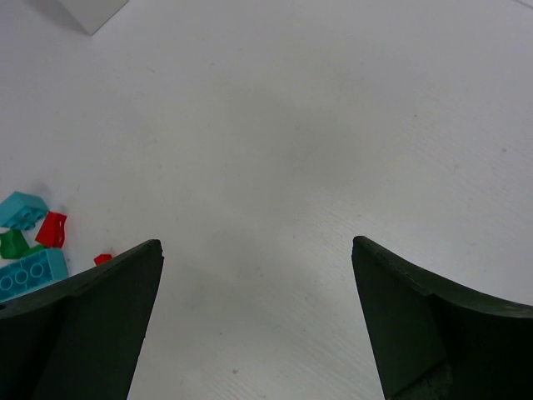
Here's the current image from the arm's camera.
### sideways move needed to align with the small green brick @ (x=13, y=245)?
Left by 24.4 centimetres.

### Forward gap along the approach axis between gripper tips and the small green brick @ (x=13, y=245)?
9.3 centimetres.

